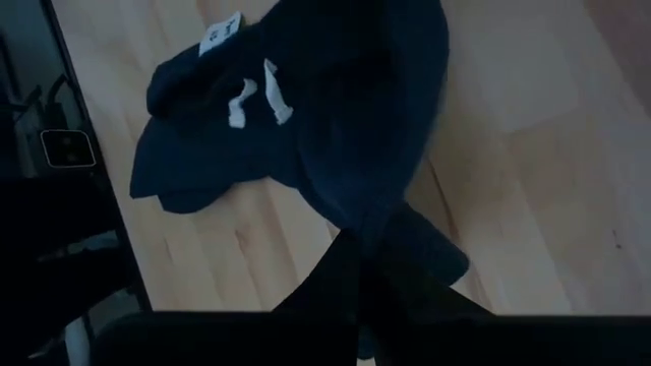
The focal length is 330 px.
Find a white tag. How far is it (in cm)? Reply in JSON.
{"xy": [222, 29], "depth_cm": 28.2}
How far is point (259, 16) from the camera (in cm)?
27.2
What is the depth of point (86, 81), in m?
0.375
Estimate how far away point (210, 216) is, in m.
0.315
